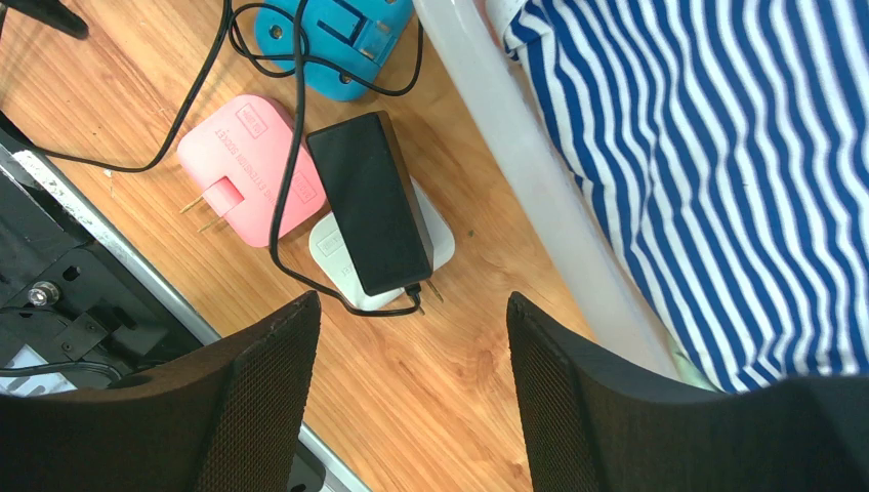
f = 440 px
Input: Pick the one farther from the gripper's fingertips: the blue-and-white striped cloth at (697,154) or the socket at (333,254)?
Output: The blue-and-white striped cloth.
Input: Right or left — which way should the gripper go to back away from the basket at (502,128)?
Output: Left.
Input: Tell me whether the basket at (502,128) has to head closer to the camera or farther from the camera to reach the socket at (333,254).
Output: Farther.
Input: When the basket at (502,128) is moved to the socket at (333,254), is the motion up or down in the image?
Output: Down.
